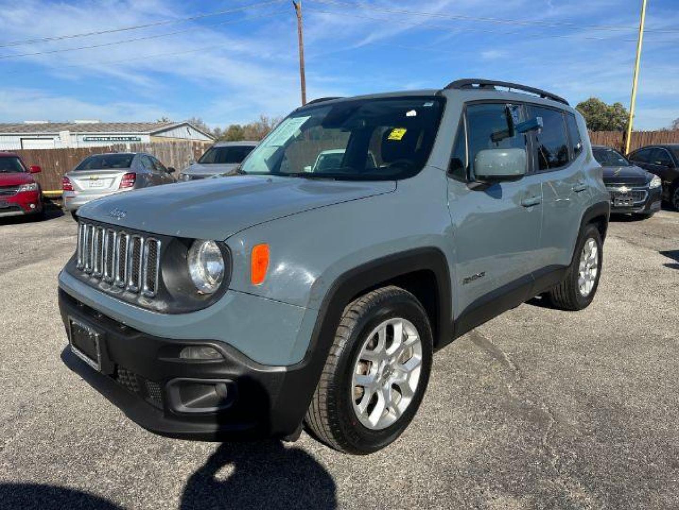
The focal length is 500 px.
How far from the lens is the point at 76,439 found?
2715 mm

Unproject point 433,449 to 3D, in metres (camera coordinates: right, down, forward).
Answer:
(0.49, 1.01, 2.61)

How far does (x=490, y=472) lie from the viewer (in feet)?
7.93

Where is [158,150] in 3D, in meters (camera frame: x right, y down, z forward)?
(-7.99, -4.58, 22.08)

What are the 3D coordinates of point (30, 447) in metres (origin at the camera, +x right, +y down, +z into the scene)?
(-1.63, 1.02, 2.65)

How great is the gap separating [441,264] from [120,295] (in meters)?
1.60

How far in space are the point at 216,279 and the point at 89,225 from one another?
1097 millimetres

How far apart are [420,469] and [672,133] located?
27277 mm

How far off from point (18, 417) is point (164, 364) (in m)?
1.60

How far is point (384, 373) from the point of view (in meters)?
2.56

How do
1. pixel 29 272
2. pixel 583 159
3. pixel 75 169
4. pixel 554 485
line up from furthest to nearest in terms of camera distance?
pixel 75 169, pixel 29 272, pixel 583 159, pixel 554 485

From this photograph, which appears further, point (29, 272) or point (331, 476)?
point (29, 272)

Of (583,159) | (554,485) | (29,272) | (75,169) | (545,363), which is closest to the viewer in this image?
(554,485)

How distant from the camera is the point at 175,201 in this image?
2.41 metres

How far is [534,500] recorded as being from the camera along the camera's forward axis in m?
2.23

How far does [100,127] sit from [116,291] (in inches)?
1976

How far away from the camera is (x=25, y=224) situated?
11.8m

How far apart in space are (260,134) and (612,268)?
4467 cm

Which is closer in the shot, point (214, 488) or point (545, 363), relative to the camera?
point (214, 488)

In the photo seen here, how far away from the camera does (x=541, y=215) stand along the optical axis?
3.62 m

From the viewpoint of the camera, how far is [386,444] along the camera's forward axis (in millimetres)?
2555

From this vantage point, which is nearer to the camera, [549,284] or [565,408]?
[565,408]

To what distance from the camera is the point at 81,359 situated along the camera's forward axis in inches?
102
